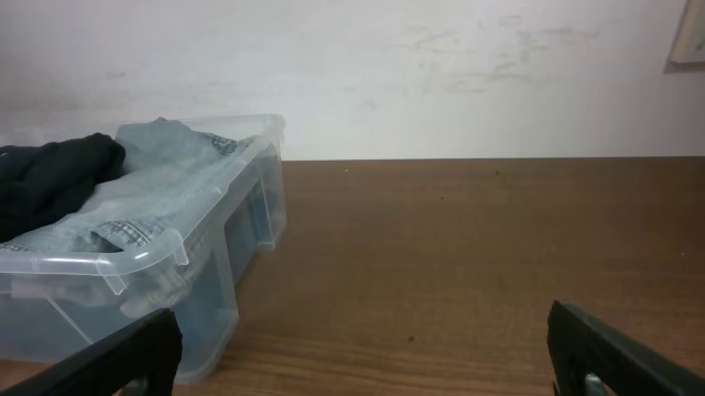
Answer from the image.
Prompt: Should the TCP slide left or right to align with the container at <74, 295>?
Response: left

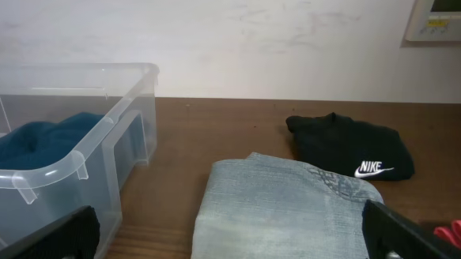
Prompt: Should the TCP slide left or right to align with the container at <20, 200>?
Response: left

